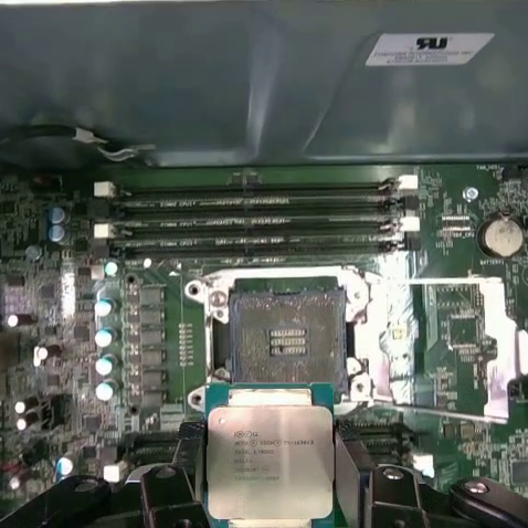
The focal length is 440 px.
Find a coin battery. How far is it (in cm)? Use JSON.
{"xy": [498, 232], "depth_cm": 22.4}
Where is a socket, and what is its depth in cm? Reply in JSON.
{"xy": [288, 335], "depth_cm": 22.2}
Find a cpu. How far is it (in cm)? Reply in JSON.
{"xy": [270, 465], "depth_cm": 14.7}
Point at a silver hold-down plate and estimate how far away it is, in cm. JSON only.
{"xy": [497, 340], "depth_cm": 18.4}
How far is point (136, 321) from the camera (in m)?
0.22
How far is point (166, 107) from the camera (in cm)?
15.7
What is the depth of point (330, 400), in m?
0.15
